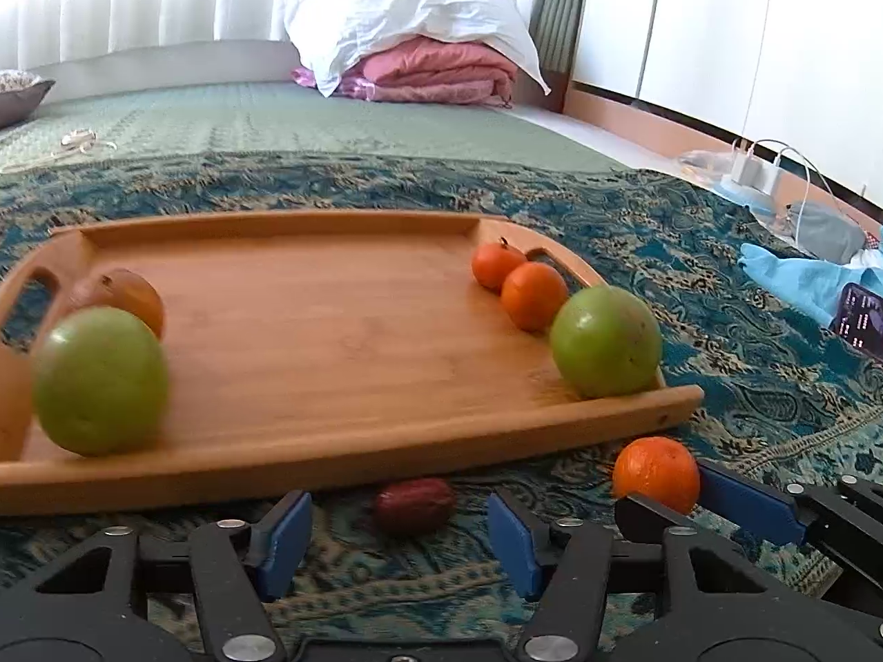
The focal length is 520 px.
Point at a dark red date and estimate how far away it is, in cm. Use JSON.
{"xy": [413, 504], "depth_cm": 18.4}
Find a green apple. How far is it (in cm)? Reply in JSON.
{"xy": [605, 342], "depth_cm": 23.4}
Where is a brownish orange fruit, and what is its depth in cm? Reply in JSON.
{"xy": [127, 295], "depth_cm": 21.2}
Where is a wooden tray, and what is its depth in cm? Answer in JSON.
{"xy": [324, 326], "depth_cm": 28.7}
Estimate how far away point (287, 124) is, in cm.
86.0
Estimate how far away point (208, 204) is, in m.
0.444
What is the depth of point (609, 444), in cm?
24.8
